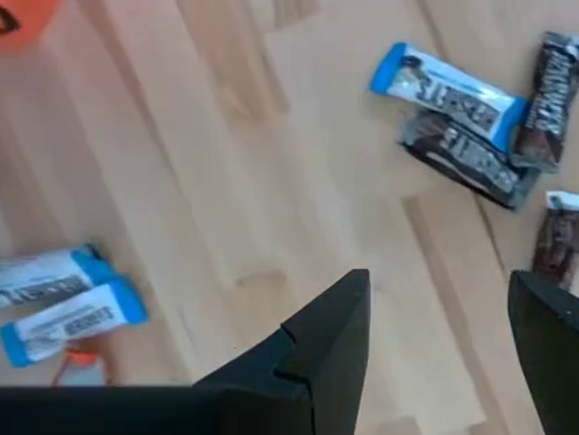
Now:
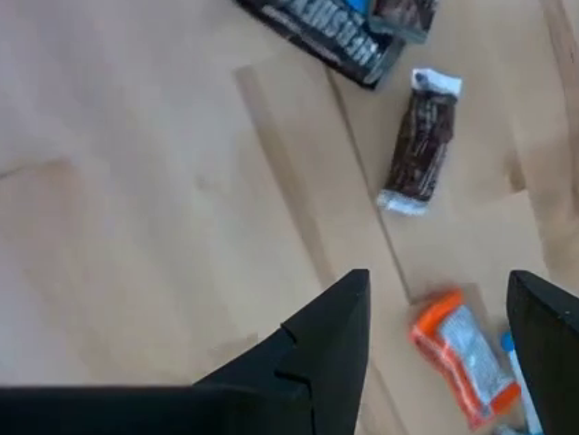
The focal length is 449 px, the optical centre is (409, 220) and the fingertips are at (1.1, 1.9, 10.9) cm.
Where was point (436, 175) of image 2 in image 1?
[571, 280]
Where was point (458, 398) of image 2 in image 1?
out of view
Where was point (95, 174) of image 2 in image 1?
[300, 282]
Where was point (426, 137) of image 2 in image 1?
[563, 248]
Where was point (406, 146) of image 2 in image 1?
[543, 255]
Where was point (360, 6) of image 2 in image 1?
[502, 147]
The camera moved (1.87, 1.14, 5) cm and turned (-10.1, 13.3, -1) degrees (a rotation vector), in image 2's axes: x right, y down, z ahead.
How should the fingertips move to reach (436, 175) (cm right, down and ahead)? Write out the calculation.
In image 1: (571, 280)
Lens distortion: small
Corrected for the turn = (571, 280) rotated by (10.1, -13.3, 1) degrees = (459, 201)
Disparity in y = 201 − 175 = 26 px
Pixels from centre = 201 − 220 = -19 px
Depth = (focal length × move down − pixels from centre × move ahead) ÷ disparity = (449 × 1.14 − (-19) × 5) ÷ 26 = (511.86 − (-95)) ÷ 26 = 606.86 ÷ 26 = 23.3 cm
Right of the camera = (x − centre x) × depth ÷ focal length = (436 − 409) × 23.3 ÷ 449 = 1.4 cm
Down from the camera = (y − centre y) × depth ÷ focal length = (175 − 220) × 23.3 ÷ 449 = -2.3 cm
From the fingertips = (right, down, depth) − fingertips = (1.4, -2.3, 23.3) − (1.1, 1.9, 10.9) = (0.3, -4.2, 12.4) cm
If I closed now, would that point be between the fingertips? no
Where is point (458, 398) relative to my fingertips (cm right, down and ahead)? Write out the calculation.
In image 1: out of view, so can't triangulate
Depth ≈ 27.3 cm
Right of the camera = (x − centre x) × depth ÷ focal length = (458 − 409) × 27.3 ÷ 449 = 3.0 cm
Down from the camera = (y − centre y) × depth ÷ focal length = (398 − 220) × 27.3 ÷ 449 = 10.8 cm
From the fingertips = (right, down, depth) − fingertips = (3.0, 10.8, 27.3) − (1.1, 1.9, 10.9) = (1.9, 8.9, 16.4) cm
If I closed now, would that point be between the fingertips? no
